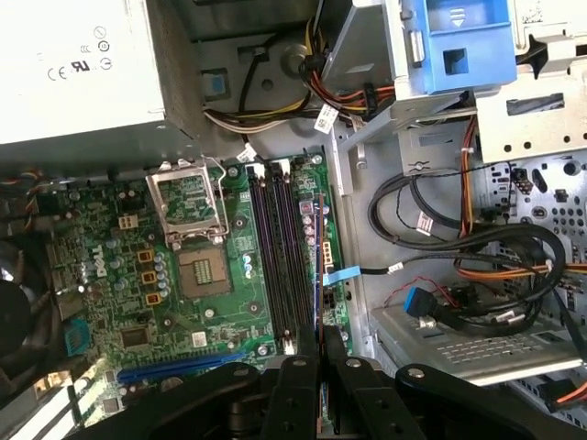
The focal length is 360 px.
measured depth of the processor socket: 30.7 cm
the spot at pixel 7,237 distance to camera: 21.7 cm
